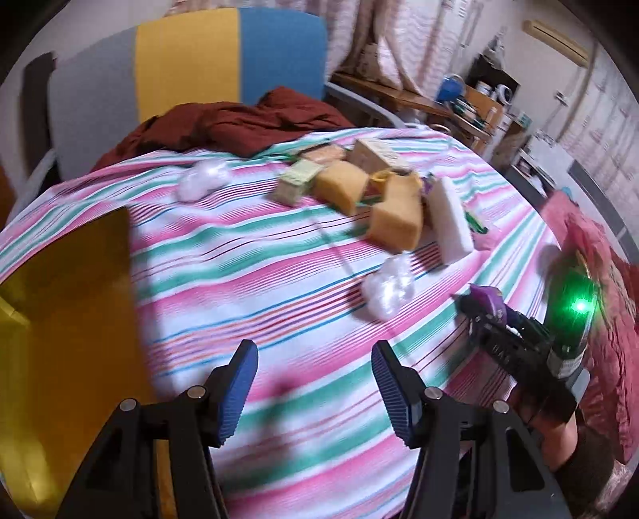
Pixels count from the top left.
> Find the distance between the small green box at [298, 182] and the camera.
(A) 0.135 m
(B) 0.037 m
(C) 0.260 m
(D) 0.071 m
C
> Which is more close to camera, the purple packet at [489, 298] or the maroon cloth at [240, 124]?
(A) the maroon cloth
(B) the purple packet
B
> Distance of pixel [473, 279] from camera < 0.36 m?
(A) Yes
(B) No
A
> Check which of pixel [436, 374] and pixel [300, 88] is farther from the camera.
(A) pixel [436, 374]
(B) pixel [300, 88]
B
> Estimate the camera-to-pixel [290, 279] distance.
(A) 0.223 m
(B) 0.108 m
A
